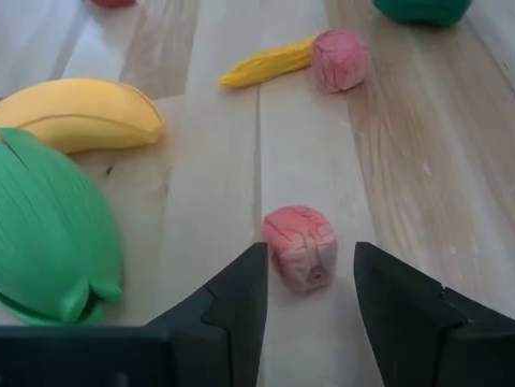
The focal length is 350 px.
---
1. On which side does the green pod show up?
left
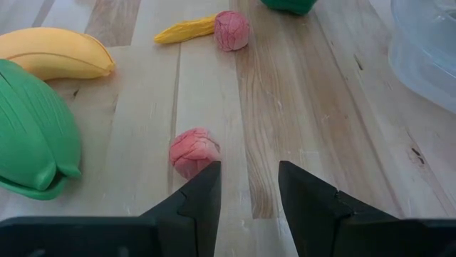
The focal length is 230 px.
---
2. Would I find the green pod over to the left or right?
left
